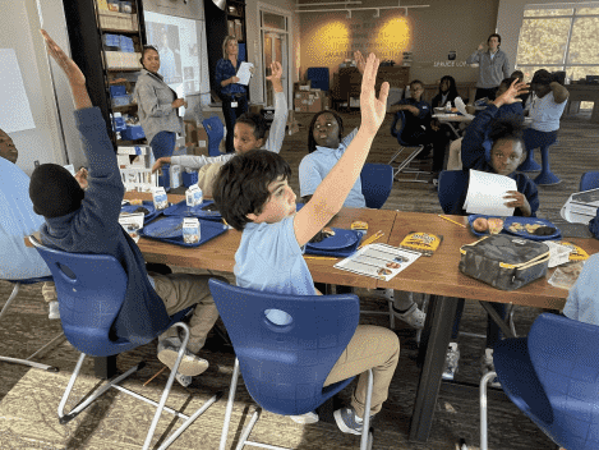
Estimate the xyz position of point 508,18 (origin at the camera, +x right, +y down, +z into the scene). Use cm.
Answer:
(529, -520, 1051)

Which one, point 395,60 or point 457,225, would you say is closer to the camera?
point 457,225

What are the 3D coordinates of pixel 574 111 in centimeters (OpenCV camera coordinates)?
(722, -297, 1087)

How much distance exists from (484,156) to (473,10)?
35.0 ft

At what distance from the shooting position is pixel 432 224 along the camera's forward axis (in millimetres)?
2048

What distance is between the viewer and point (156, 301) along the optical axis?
1759 mm

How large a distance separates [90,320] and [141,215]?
662mm

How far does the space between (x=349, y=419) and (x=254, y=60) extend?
950 cm

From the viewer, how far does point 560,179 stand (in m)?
5.68

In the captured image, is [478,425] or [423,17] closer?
[478,425]

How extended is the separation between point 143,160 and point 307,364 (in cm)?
452

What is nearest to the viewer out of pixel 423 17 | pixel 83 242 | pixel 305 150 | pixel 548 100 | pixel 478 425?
pixel 83 242

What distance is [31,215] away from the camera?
87.1 inches

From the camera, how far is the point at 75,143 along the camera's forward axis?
17.4 feet

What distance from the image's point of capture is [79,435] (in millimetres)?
1919

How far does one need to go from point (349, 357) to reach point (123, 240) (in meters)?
0.94

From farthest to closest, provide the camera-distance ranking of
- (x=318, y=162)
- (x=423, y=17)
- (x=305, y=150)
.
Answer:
(x=423, y=17) > (x=305, y=150) > (x=318, y=162)

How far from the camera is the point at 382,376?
5.17 feet

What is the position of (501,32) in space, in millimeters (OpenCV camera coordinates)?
(5166, -4915, 10676)

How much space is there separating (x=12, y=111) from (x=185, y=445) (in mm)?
4263

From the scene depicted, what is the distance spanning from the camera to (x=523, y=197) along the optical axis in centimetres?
214

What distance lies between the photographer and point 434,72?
12.1 meters

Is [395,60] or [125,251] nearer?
[125,251]
